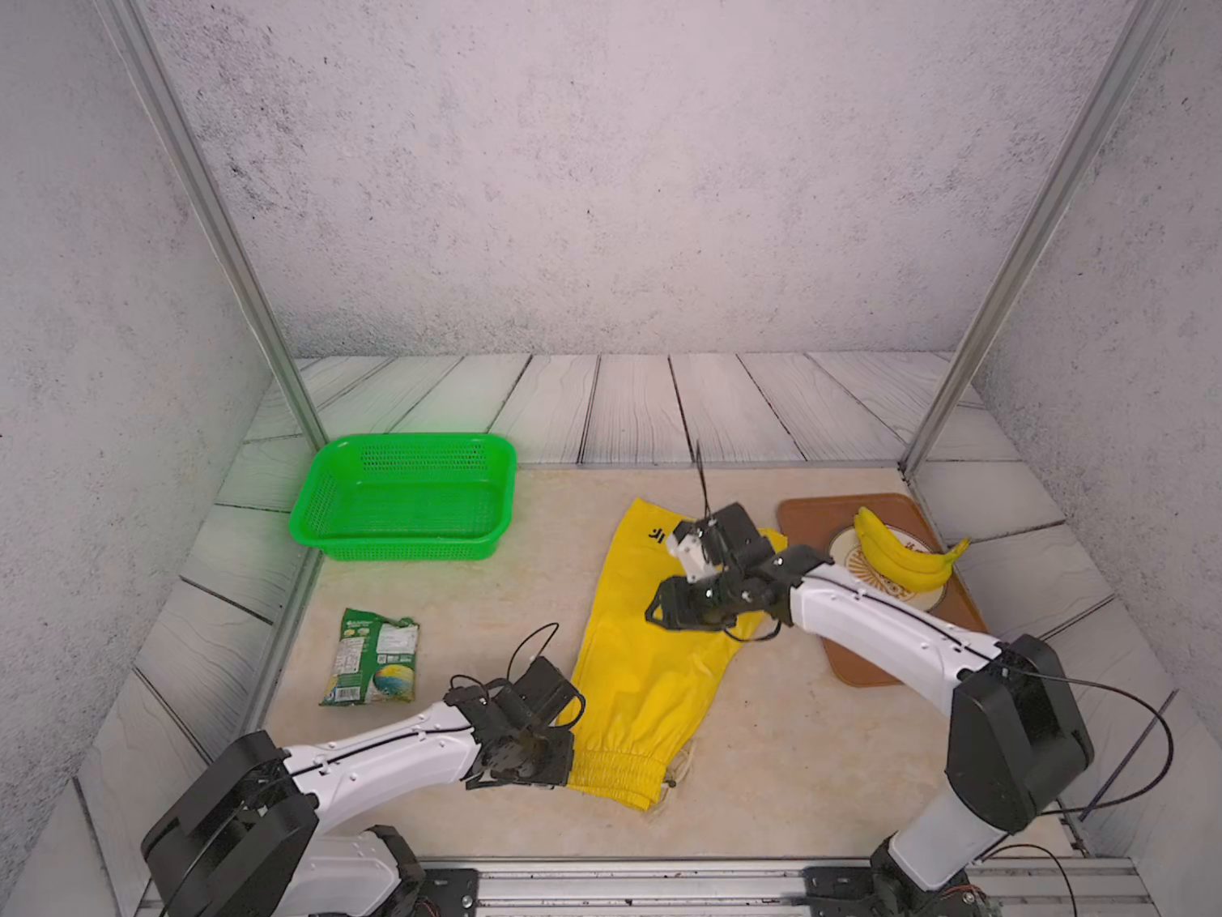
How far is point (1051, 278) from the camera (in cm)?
89.6
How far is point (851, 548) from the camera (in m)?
1.082
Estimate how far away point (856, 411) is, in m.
1.178
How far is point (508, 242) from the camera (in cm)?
93.2
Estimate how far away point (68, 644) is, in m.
0.635
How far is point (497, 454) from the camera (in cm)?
118.3
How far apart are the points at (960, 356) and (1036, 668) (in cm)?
77.7
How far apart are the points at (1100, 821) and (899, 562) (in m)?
0.420
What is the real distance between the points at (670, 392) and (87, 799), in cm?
99.9
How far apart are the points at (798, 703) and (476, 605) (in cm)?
53.4
